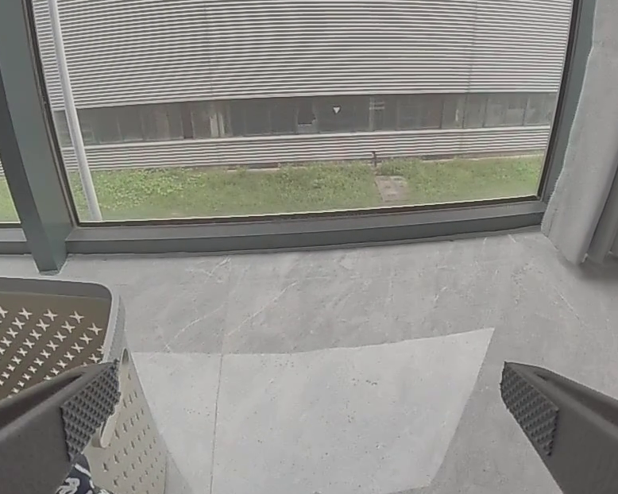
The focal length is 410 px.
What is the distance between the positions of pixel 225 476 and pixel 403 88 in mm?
932

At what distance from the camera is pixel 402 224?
1.15 metres

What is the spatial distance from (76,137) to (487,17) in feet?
3.67

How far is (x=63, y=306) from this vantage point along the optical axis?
0.49m

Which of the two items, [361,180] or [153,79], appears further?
[361,180]

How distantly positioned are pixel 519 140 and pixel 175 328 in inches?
41.93

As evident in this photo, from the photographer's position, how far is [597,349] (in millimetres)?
805

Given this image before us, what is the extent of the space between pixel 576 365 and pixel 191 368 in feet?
2.55

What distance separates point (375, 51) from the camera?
930 mm

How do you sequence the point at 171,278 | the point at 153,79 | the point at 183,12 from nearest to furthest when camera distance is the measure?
the point at 183,12
the point at 153,79
the point at 171,278

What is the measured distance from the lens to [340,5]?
85.6 cm

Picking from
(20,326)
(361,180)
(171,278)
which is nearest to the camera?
(20,326)

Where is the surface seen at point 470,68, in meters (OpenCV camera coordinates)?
(0.434, -0.456, 0.980)

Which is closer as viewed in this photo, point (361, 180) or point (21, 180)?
point (21, 180)

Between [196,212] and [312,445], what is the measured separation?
70.5 centimetres

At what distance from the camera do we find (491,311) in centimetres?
92.5

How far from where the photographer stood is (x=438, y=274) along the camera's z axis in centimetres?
104.0

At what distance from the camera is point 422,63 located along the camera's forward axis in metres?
0.96

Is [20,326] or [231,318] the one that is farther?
[231,318]

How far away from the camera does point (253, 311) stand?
37.25 inches

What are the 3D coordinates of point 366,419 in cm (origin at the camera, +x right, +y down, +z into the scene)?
(10.0, 30.7, 72.1)

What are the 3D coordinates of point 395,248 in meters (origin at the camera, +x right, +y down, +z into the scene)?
(0.237, 0.009, 1.138)

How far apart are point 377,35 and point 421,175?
0.42 metres
